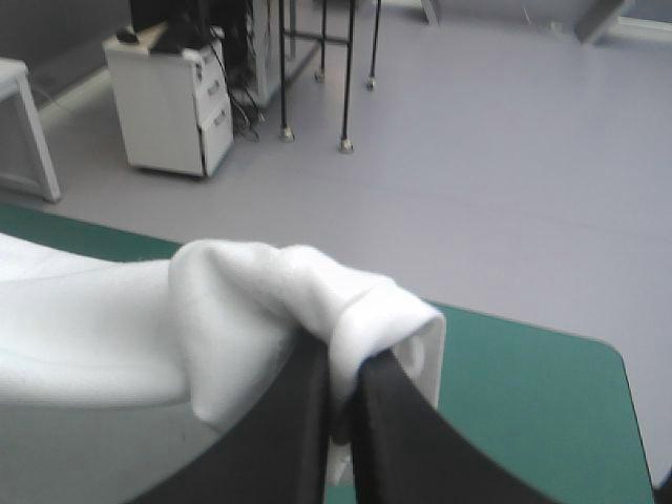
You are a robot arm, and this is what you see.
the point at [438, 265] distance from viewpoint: 6 feet
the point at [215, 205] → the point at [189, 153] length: 1 foot
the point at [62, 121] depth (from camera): 8 feet
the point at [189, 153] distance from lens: 7 feet
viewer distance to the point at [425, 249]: 7 feet
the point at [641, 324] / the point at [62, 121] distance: 9 feet
